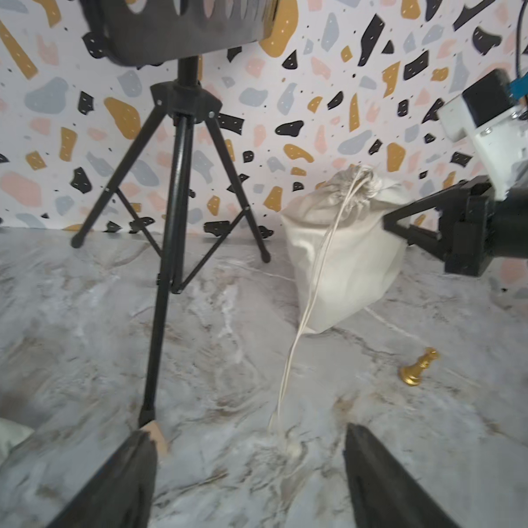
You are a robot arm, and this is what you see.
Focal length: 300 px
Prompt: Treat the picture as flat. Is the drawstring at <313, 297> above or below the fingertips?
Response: The drawstring at <313, 297> appears above the fingertips in the picture.

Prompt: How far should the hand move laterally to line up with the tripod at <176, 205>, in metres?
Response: About 0.070 metres to the left, I think.

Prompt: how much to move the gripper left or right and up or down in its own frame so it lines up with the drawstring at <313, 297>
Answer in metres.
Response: It's 0.085 metres to the right and 0.117 metres down.

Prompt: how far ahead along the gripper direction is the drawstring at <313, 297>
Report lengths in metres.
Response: 0.279 metres.

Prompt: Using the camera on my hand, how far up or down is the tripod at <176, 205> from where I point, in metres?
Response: 0.016 metres up.

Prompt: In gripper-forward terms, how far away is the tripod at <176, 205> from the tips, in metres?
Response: 0.215 metres ahead.

